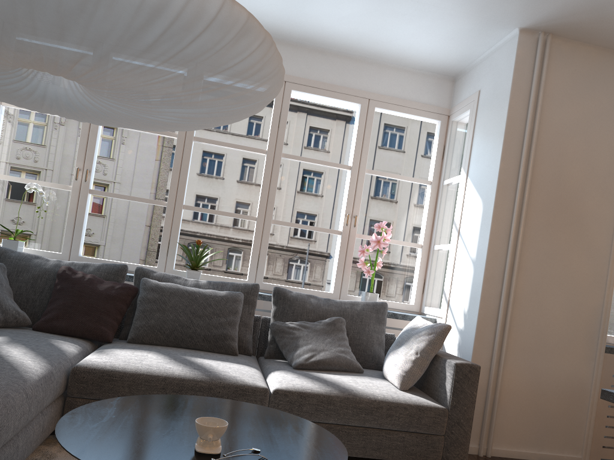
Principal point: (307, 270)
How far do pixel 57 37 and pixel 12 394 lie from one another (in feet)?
4.10

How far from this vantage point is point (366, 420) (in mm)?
2720

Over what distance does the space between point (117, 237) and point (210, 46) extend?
59.9 m

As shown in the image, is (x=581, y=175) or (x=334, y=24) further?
(x=334, y=24)

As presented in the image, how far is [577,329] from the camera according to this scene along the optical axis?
11.7 feet

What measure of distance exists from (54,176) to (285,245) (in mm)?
25901

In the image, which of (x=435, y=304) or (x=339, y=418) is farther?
(x=435, y=304)

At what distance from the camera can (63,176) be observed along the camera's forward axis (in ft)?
188

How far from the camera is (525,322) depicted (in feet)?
11.5

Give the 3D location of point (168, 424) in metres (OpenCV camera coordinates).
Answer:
(-0.42, 0.47, 1.61)

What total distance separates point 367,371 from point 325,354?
0.38 metres

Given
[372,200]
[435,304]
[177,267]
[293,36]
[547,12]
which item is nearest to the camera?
[547,12]

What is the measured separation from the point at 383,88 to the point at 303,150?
54837mm

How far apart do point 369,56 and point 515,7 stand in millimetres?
1257

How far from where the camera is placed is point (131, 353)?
2.83m

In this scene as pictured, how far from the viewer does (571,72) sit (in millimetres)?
3528

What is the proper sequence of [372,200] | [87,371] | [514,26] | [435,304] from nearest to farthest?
[87,371]
[514,26]
[435,304]
[372,200]

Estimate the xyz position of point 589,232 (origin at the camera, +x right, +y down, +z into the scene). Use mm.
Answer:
(1897, -254, 3566)

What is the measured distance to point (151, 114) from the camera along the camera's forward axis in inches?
71.0

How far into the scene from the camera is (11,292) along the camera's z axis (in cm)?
313

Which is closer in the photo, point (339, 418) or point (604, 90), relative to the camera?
point (339, 418)

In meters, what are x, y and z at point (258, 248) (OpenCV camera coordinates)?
(-0.38, -0.17, 4.14)

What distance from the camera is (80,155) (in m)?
3.91
